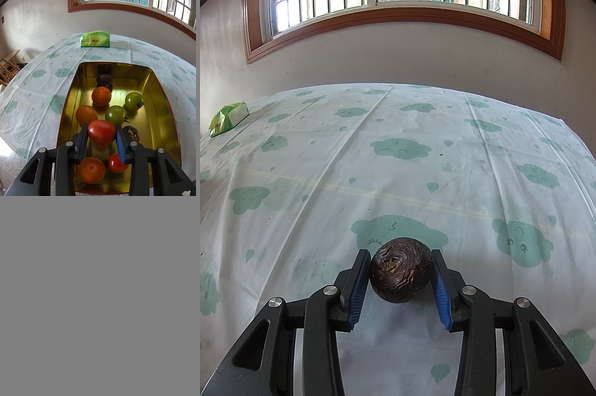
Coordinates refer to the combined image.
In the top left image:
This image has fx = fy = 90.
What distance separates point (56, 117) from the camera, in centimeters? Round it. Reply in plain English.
In camera coordinates, point (56, 117) has a depth of 17 centimeters.
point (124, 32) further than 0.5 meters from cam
yes
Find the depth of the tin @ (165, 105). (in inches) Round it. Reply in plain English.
Measured from the camera, the tin @ (165, 105) is 6 inches away.
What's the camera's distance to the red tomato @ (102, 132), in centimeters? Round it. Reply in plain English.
The red tomato @ (102, 132) appears at a camera distance of 9 centimeters.
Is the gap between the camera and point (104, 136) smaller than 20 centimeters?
yes
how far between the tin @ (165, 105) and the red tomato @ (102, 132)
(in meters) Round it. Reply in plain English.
The direct distance between the tin @ (165, 105) and the red tomato @ (102, 132) works out to 0.13 meters.
